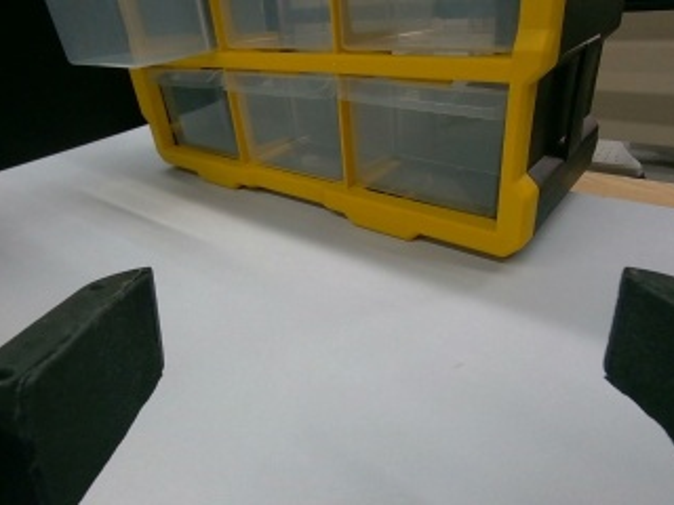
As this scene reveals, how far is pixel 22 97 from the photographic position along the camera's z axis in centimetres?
119.0

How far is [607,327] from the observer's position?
0.739ft

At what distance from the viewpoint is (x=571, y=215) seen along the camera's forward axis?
0.323 metres

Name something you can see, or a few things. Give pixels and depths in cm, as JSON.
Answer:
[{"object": "white table", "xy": [338, 348], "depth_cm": 23.4}]

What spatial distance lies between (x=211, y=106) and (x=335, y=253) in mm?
205

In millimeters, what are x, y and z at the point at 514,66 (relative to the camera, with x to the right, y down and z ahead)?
(87, -91, 222)

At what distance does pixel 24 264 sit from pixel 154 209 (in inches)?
4.28

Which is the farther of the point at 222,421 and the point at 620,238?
the point at 620,238

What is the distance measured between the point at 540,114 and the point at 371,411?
0.599 ft

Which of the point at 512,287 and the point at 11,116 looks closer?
the point at 512,287

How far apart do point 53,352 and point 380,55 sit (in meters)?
0.257

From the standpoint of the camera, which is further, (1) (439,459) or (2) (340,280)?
(2) (340,280)

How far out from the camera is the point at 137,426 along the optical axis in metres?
0.204

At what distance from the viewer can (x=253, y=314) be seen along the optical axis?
0.870ft

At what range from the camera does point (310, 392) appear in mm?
212

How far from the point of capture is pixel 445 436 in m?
0.184

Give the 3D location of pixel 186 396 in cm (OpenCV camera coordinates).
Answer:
(-7.1, 6.9, 21.8)

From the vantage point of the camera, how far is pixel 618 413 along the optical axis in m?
0.183
